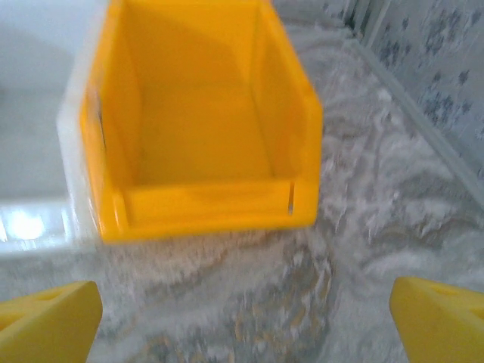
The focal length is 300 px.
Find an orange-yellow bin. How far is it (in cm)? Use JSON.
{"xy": [202, 113], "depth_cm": 25.9}
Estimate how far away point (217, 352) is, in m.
0.155
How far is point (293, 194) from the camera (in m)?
0.167
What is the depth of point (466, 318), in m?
0.065
